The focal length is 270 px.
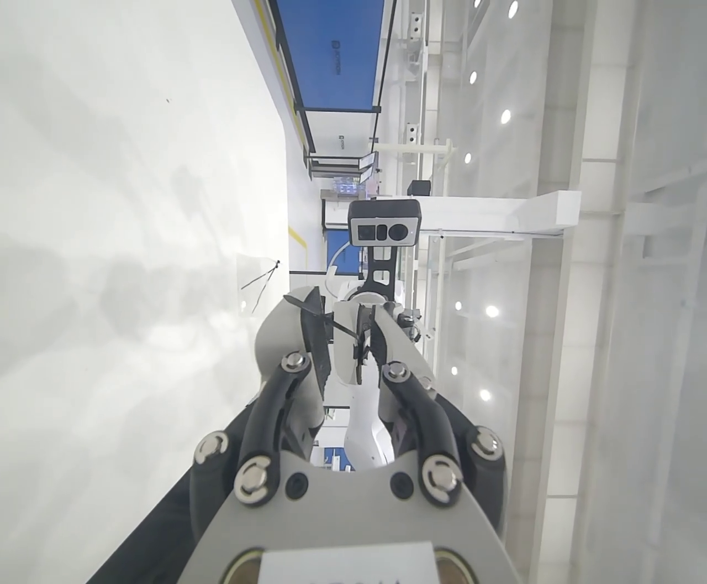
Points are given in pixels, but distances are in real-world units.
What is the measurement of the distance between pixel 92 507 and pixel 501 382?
13.580 feet

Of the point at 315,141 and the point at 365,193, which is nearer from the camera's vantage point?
the point at 315,141

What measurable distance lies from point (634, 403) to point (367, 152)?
3962 mm

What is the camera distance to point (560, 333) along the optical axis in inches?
105.31

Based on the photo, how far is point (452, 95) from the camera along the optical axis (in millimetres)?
4202

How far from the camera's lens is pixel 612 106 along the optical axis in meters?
2.29

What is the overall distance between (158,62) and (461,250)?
4598 mm

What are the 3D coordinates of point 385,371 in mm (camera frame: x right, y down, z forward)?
(13, 23, 90)

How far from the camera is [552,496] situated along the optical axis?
274.8cm

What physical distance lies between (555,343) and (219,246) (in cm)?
346.6

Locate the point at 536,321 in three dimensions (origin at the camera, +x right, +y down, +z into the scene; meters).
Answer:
(2.319, 0.157, 3.094)

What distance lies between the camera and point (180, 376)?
0.25 metres

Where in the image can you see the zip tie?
[335,324]

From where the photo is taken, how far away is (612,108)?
90.15 inches

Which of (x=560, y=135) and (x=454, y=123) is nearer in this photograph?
(x=560, y=135)

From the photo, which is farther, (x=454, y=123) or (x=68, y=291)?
(x=454, y=123)

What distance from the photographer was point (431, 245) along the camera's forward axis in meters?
4.70

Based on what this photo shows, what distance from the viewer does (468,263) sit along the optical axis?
13.797 ft
